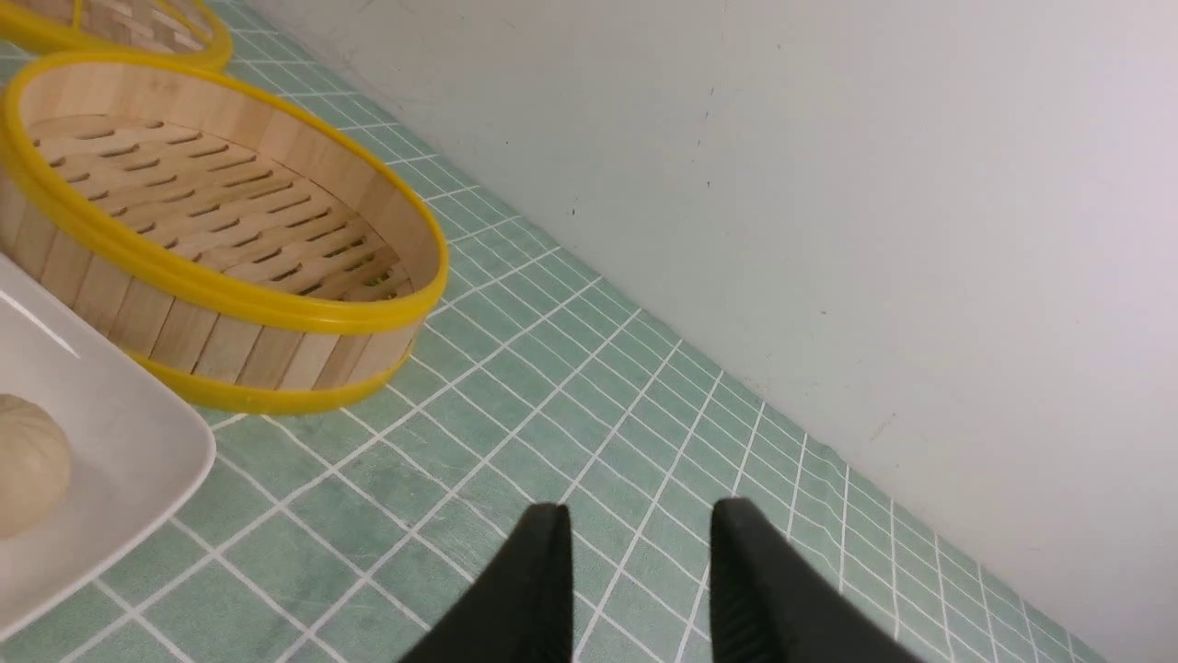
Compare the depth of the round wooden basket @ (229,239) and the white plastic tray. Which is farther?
round wooden basket
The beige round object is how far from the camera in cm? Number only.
27.0
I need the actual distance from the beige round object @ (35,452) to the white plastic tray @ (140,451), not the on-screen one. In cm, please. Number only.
5.8
